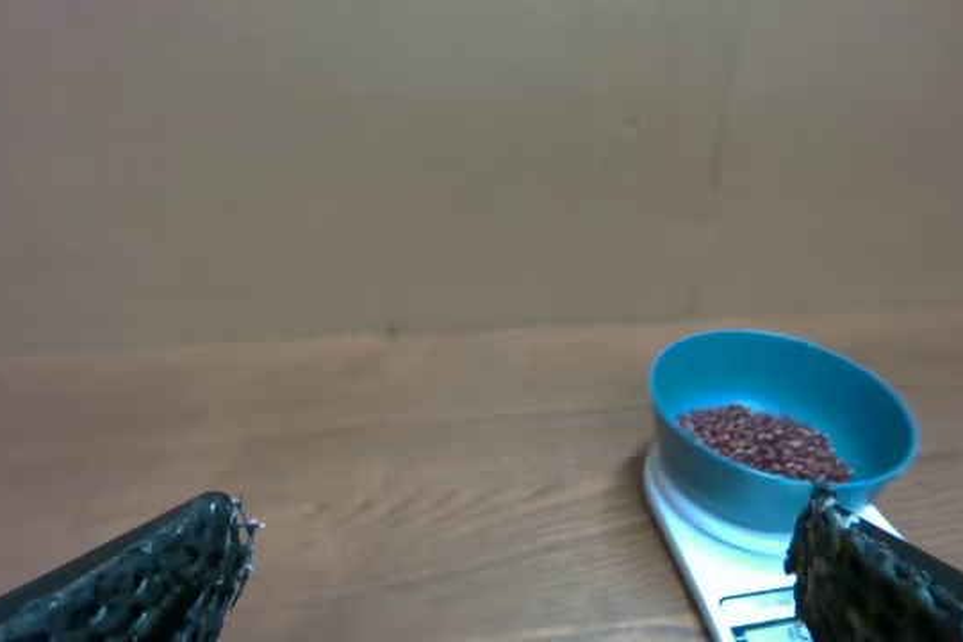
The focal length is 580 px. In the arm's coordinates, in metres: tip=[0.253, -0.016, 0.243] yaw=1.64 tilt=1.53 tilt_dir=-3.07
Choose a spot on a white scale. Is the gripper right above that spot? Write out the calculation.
White scale: pixel (730, 559)
Where the gripper would land: below the picture
Error right in the picture ~ 0.140 m
Error up in the picture ~ 0.184 m
Picture right, in the arm's axes = (cos(yaw), sin(yaw)) = (cos(1.64), sin(1.64)) = (-0.069, 0.998)
Picture up, in the arm's axes = (-sin(yaw), cos(yaw)) = (-0.998, -0.069)
Move = error right * picture right + error up * picture up = 0.140 * (-0.069, 0.998) + 0.184 * (-0.998, -0.069) = (-0.193, 0.127) m
New position = tip + move = (0.253, -0.016) + (-0.193, 0.127) = (0.060, 0.111) m
Length of the move = sqrt((-0.193)**2 + 0.127**2) = 0.231 m
Lined up (within 0.02 m)? 0.231 >= 0.02, so no
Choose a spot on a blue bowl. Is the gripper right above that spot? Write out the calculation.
Blue bowl: pixel (765, 371)
Where the gripper would land: below the picture
Error right in the picture ~ 0.199 m
Error up in the picture ~ 0.321 m
Picture right, in the arm's axes = (cos(yaw), sin(yaw)) = (cos(1.64), sin(1.64)) = (-0.069, 0.998)
Picture up, in the arm's axes = (-sin(yaw), cos(yaw)) = (-0.998, -0.069)
Move = error right * picture right + error up * picture up = 0.199 * (-0.069, 0.998) + 0.321 * (-0.998, -0.069) = (-0.334, 0.176) m
New position = tip + move = (0.253, -0.016) + (-0.334, 0.176) = (-0.081, 0.160) m
Length of the move = sqrt((-0.334)**2 + 0.176**2) = 0.378 m
Lined up (within 0.02 m)? 0.378 >= 0.02, so no
